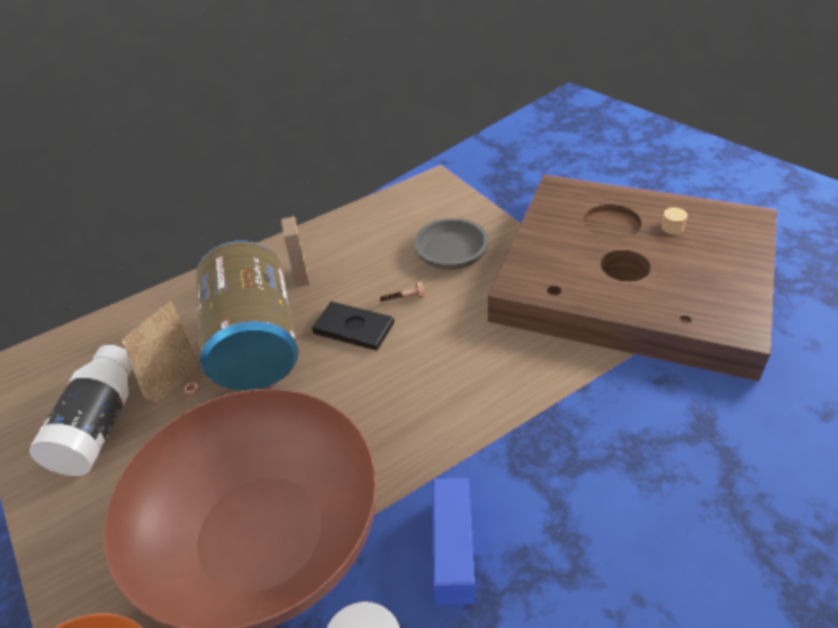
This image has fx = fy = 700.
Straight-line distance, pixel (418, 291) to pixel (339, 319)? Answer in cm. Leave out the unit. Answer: 7.5
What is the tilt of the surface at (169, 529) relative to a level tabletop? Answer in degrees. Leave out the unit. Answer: 33
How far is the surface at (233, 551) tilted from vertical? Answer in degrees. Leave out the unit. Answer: 90
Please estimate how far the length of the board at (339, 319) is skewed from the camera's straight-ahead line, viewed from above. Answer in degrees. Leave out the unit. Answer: 64
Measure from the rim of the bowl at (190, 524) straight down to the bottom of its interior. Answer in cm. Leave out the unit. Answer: 4.8
